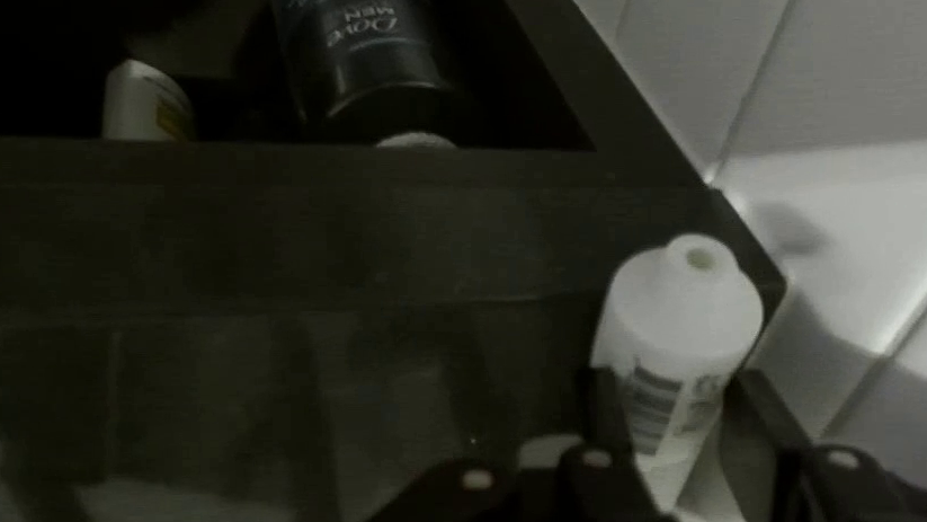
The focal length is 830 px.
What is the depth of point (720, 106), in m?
0.213
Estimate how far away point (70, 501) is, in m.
0.171
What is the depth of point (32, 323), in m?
0.137
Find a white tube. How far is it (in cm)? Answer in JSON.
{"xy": [676, 341], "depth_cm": 15.3}
